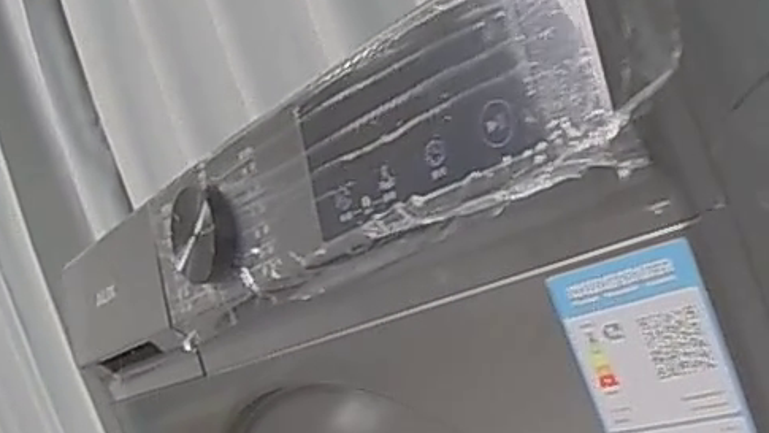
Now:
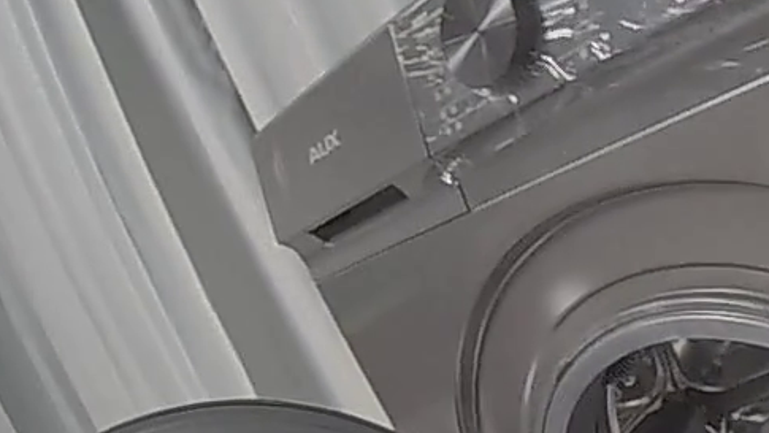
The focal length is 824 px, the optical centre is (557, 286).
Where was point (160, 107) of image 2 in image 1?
[48, 180]
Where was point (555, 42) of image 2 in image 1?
[248, 255]
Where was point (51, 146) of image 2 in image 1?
out of view
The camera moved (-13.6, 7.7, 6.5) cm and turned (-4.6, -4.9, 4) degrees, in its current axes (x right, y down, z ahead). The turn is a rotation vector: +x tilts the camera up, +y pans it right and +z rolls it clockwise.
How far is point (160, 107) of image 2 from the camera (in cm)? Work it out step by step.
Same point in image 1: (48, 180)
Lens distortion: too large to triangulate
Depth ≈ 142.6 cm
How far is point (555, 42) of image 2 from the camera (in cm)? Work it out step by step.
Same point in image 1: (248, 255)
Lens distortion: too large to triangulate
Depth ≈ 39.4 cm
